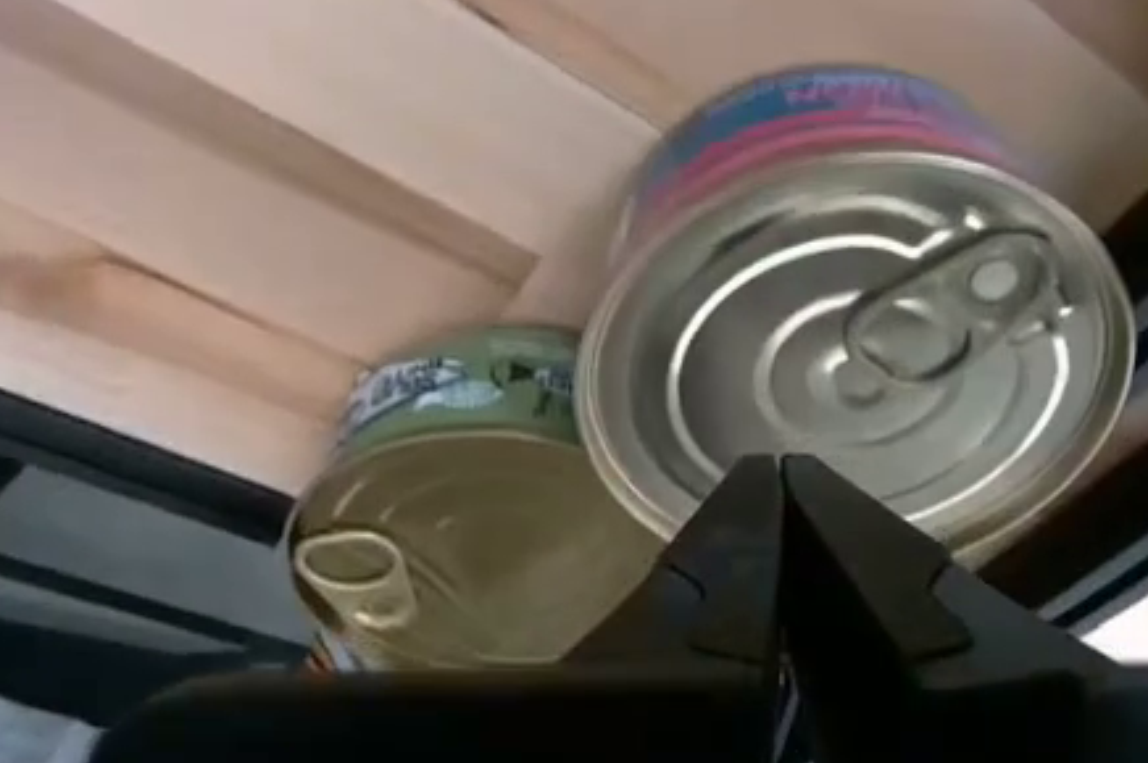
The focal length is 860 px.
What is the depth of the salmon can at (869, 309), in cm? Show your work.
True span ≈ 8.1 cm
Endpoints: (610, 289), (1133, 330)
Apparent span = sqrt((1133 - 610)^2 + (330 - 289)^2) = 525 px
Distance from the camera = focal length * true span / apparent span = 860 * 8.1 / 525 = 13.3 cm
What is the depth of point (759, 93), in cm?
14.3
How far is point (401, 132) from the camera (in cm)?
15.2
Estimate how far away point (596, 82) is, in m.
0.148
